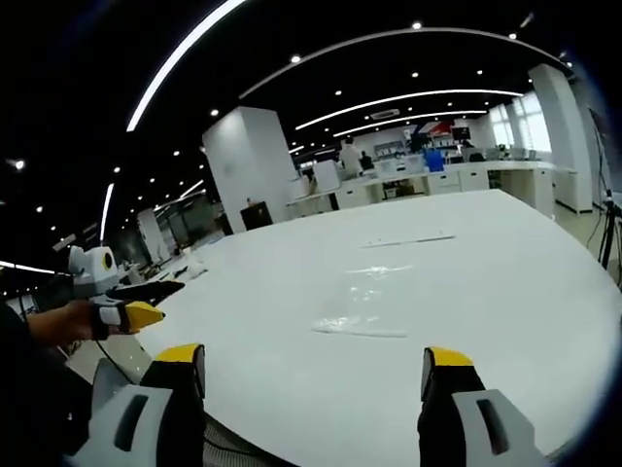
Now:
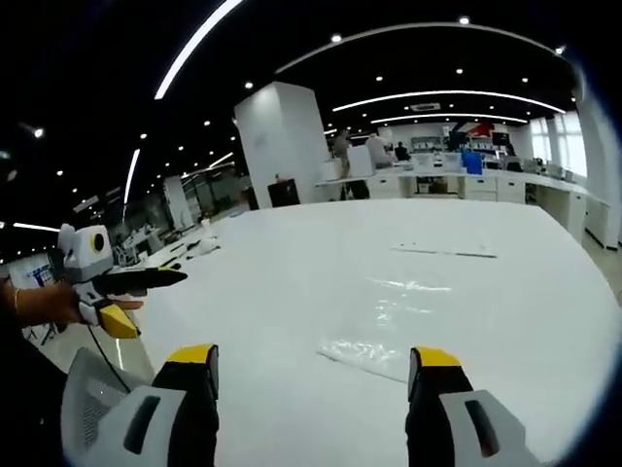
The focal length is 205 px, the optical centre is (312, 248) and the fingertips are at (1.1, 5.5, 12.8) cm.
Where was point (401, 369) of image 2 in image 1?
[385, 329]
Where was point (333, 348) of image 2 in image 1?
[324, 325]
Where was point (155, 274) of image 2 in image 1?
[158, 287]
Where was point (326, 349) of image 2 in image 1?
[317, 327]
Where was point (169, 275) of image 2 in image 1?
[171, 286]
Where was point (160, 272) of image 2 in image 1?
[163, 284]
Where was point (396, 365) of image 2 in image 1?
[379, 327]
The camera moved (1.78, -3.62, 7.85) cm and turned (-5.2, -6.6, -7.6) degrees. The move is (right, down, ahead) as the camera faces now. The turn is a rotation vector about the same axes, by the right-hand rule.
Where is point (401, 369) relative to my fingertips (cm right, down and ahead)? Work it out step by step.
Same point in image 1: (385, 329)
Lens distortion: too large to triangulate
Depth by eye ≈ 21.4 cm
Right of the camera ≈ 11.6 cm
Down from the camera ≈ 15.6 cm
Offset = (right, down, depth) - fingertips = (11.6, 15.6, 21.4) - (1.1, 5.5, 12.8) = (10.5, 10.1, 8.6) cm
Would closing now pinch that exact spot? no
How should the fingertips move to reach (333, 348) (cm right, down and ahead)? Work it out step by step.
Same point in image 1: (324, 325)
Lens distortion: too large to triangulate
Depth by eye ≈ 27.8 cm
Right of the camera ≈ 3.2 cm
Down from the camera ≈ 14.9 cm
Offset = (right, down, depth) - fingertips = (3.2, 14.9, 27.8) - (1.1, 5.5, 12.8) = (2.1, 9.4, 15.0) cm
Would closing now pinch that exact spot? no
